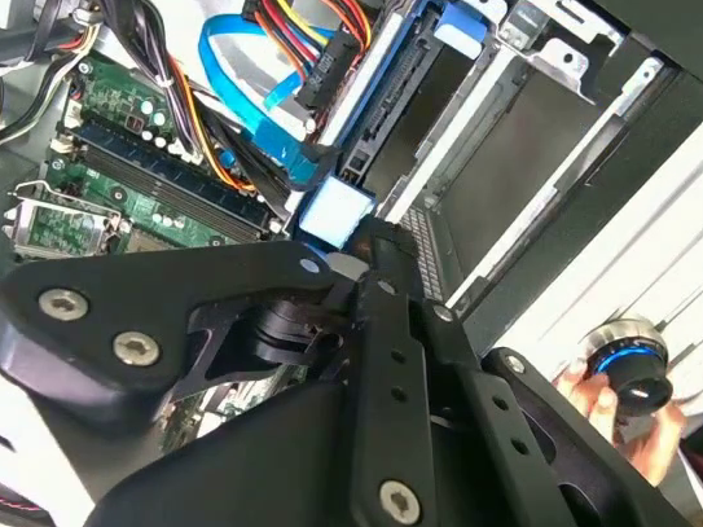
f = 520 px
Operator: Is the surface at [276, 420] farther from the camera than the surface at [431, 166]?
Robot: no
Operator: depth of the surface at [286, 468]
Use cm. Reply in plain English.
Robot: I'd estimate 6.8 cm.
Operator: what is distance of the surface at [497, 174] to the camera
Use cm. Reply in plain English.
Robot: About 29.7 cm from the camera.
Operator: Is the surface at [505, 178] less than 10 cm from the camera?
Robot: no
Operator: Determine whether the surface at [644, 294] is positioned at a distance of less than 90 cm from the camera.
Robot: yes
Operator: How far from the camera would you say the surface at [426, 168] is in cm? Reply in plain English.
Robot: Around 20.4 cm.
